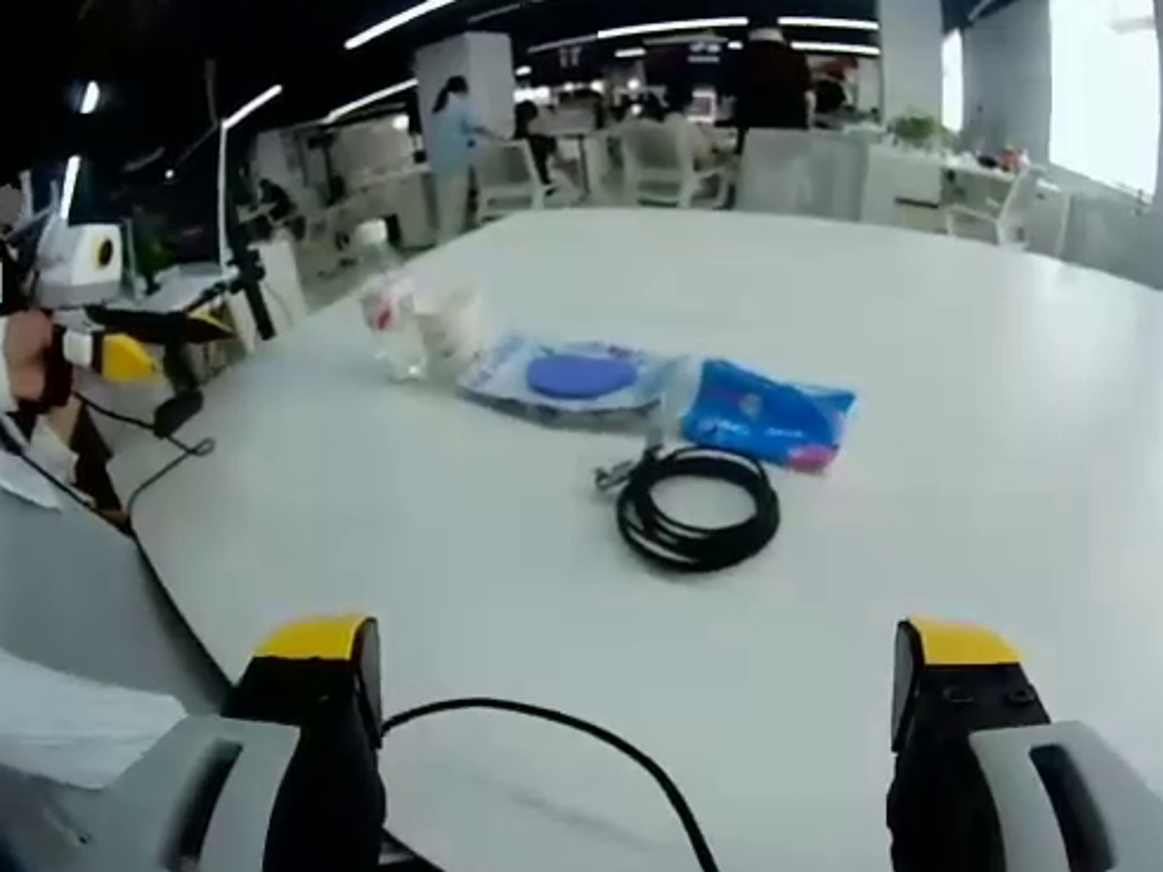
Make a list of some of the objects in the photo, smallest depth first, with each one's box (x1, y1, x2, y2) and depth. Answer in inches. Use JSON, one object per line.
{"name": "coiled black cable", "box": [598, 447, 780, 572], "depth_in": 11.9}
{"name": "blue plastic package", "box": [681, 359, 856, 470], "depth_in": 16.0}
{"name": "blue plastic package", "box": [459, 333, 678, 432], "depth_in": 17.8}
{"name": "blue round object", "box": [525, 354, 638, 399], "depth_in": 18.7}
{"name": "beige cup", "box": [416, 288, 489, 380], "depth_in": 18.7}
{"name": "clear plastic bottle", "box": [352, 220, 425, 380], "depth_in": 18.7}
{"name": "white chair", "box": [735, 128, 870, 220], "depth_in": 57.9}
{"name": "white chair", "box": [946, 168, 1040, 248], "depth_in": 76.1}
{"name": "green potted plant", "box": [889, 113, 943, 151], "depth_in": 106.6}
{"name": "white chair", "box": [622, 121, 728, 208], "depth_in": 114.3}
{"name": "white chair", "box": [473, 139, 548, 224], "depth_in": 117.5}

